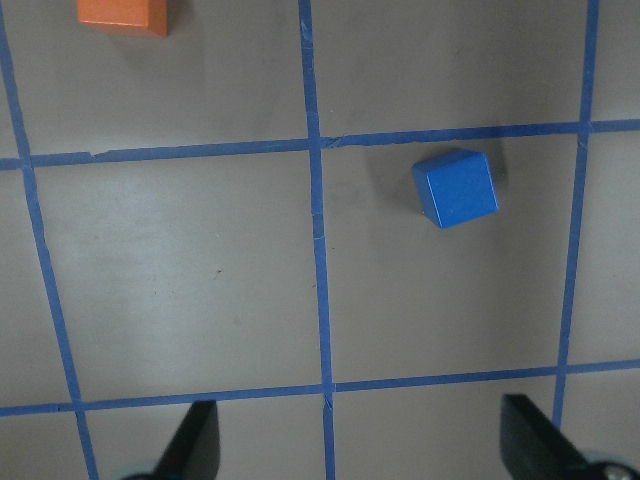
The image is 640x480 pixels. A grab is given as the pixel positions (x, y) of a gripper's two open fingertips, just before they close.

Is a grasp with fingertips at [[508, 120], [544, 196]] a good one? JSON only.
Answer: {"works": false, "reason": "misses"}

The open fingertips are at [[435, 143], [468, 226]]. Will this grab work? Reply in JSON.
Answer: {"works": true}

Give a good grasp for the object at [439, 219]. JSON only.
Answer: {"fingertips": [[447, 232], [455, 137]]}

